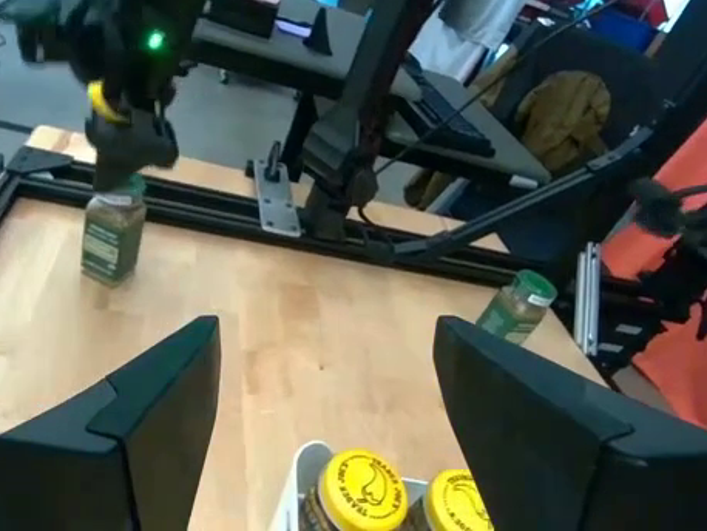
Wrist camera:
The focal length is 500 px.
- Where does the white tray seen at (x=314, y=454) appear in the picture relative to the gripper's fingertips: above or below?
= below
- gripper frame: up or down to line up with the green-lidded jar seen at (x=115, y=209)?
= down
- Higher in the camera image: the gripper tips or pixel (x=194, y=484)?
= the gripper tips
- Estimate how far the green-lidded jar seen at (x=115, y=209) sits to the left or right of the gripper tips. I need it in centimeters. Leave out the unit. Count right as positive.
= -16.1
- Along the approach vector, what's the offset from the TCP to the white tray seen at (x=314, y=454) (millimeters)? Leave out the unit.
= 164
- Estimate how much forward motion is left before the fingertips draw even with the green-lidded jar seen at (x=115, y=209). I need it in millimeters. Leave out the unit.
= 337
